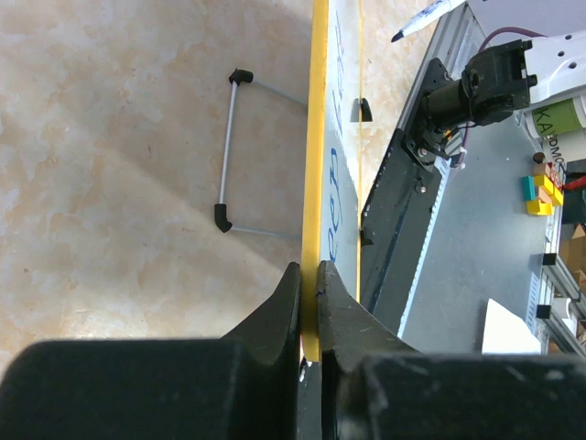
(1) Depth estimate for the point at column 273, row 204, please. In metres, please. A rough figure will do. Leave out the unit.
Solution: 0.39
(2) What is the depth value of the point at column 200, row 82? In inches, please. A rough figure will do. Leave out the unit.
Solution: 14
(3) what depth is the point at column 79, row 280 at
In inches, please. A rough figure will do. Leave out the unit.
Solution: 11
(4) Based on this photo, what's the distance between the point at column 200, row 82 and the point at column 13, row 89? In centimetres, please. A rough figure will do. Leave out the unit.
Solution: 14
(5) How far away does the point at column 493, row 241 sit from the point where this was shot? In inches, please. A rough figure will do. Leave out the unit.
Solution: 27
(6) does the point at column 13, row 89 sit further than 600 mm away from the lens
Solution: nope
